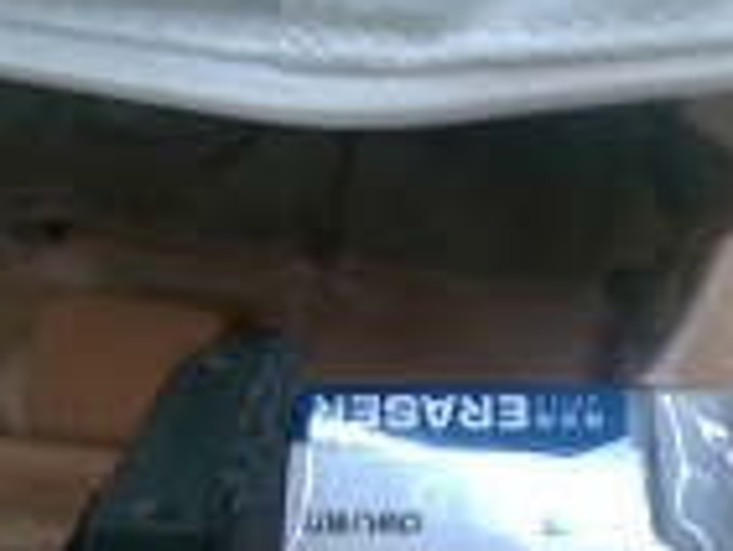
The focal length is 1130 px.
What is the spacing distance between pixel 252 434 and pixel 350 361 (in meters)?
0.073

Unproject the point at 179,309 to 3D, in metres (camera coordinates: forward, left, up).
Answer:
(0.155, 0.025, -0.005)

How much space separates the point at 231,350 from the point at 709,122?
0.276 feet

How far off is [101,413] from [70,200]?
1.51 inches

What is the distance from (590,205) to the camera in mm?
156

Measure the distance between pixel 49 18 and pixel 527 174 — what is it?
0.074 m

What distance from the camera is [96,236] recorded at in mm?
170

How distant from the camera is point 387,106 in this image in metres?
0.103

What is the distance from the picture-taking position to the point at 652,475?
86mm

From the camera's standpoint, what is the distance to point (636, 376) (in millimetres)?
143

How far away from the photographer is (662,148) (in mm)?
157

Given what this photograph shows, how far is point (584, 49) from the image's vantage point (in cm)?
10.2

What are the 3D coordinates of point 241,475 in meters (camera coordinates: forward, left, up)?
(0.076, 0.008, -0.013)

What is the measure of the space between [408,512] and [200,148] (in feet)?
0.335

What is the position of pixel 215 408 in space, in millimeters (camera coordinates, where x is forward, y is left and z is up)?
(83, 11, -10)

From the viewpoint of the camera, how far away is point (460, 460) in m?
0.087

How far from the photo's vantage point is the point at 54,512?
149 mm

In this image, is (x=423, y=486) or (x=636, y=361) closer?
(x=423, y=486)
